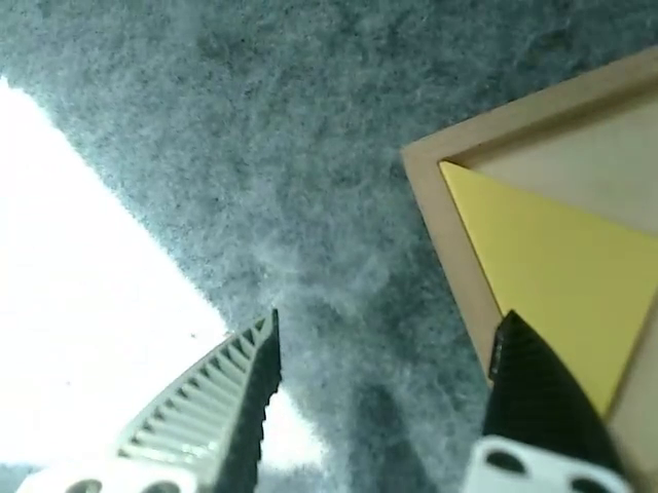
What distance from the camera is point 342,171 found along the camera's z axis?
0.545 ft

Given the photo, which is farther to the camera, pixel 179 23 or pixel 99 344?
pixel 179 23

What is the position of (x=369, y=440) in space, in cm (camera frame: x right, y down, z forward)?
(1.3, 6.0, 14.4)

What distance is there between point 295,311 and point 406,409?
48 mm

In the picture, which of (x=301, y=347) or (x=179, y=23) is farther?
(x=179, y=23)

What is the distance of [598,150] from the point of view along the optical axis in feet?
0.47

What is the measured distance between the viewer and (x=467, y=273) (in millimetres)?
140

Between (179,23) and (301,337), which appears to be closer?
(301,337)

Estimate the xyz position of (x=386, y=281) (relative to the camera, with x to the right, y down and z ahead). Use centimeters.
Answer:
(2.0, 1.2, 15.3)

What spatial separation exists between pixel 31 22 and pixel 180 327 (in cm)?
17.5

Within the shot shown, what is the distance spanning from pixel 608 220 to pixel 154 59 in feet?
0.60

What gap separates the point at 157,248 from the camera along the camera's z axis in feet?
0.59

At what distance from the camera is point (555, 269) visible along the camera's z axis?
135 millimetres

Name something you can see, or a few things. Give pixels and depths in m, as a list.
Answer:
- yellow triangle (545, 266): 0.136 m

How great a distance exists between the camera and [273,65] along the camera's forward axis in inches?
7.25

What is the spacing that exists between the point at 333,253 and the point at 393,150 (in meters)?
0.04

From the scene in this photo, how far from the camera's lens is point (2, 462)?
176 millimetres

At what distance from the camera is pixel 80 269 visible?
7.32 inches
